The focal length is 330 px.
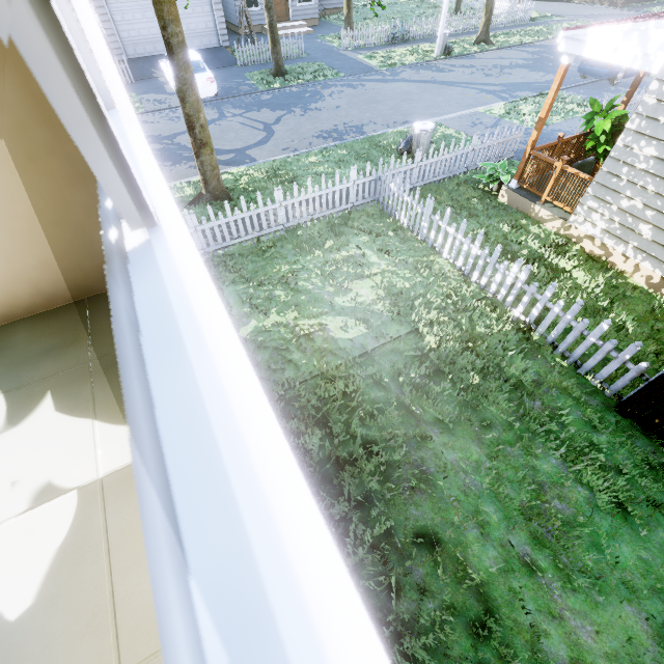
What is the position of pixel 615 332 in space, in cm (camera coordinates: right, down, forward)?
(517, 1, 605)

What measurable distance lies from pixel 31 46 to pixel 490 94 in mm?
19684

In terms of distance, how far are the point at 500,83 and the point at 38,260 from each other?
21.1 m

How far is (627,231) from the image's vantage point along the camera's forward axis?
679 cm

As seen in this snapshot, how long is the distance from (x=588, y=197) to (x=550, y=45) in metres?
21.8

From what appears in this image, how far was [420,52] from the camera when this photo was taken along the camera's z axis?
19.8 metres

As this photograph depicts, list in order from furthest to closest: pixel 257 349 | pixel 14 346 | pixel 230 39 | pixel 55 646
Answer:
pixel 230 39
pixel 257 349
pixel 14 346
pixel 55 646

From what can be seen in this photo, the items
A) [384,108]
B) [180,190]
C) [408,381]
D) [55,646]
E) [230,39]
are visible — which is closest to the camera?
[55,646]

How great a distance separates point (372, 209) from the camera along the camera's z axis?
8.95 metres

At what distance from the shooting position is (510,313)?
642 centimetres

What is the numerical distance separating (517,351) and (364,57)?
68.7ft

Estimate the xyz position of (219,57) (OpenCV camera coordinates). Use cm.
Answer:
(-618, -1506, 1822)

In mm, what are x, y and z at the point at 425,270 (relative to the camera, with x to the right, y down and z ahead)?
(2066, -1358, 7305)

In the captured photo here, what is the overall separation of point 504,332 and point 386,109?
1254 cm

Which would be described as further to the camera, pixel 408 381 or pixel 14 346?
pixel 408 381

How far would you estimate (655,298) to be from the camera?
6.68 m

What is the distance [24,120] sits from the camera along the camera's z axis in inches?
41.8

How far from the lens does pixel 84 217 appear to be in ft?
4.34

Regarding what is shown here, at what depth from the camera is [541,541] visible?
13.5ft

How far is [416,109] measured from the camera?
1412 centimetres

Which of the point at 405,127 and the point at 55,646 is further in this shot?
the point at 405,127

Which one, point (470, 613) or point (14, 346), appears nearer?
point (14, 346)

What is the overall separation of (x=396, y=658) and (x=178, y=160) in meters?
13.6
